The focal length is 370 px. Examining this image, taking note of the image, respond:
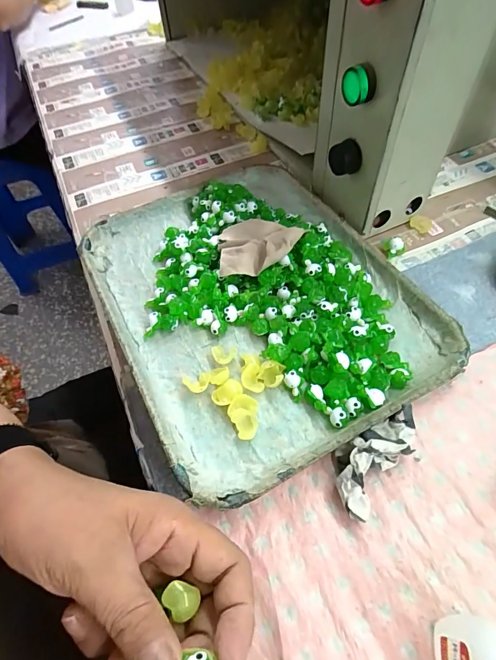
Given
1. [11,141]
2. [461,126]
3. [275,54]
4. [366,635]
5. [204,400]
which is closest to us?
[366,635]

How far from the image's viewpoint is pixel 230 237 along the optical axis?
0.38 metres

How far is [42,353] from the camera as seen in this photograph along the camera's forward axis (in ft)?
4.22

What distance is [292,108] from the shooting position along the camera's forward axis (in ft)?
1.88

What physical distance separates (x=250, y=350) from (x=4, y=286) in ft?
4.96

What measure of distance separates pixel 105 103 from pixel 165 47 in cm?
27.8

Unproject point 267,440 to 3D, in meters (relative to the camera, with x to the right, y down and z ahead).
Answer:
(0.015, 0.086, 0.292)

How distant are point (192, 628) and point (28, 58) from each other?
1098 mm

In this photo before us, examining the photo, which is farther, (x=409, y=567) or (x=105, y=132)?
(x=105, y=132)

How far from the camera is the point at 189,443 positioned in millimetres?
290

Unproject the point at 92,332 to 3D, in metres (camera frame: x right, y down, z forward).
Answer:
(-0.542, 0.009, 1.306)

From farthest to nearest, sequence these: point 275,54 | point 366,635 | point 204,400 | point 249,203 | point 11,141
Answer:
point 11,141 → point 275,54 → point 249,203 → point 204,400 → point 366,635

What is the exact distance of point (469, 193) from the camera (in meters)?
0.46

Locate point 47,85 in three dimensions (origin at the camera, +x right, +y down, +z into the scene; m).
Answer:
(-0.395, -0.482, 0.737)

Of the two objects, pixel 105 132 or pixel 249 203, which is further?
pixel 105 132

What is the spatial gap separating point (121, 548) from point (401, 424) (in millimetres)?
208

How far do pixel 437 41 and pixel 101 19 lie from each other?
3.677 ft

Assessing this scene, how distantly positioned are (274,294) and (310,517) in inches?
7.80

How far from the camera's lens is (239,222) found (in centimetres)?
39.9

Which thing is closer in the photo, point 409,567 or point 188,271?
point 409,567

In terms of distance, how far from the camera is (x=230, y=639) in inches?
6.80

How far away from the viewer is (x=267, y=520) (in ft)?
0.87

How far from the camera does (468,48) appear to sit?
0.29 metres
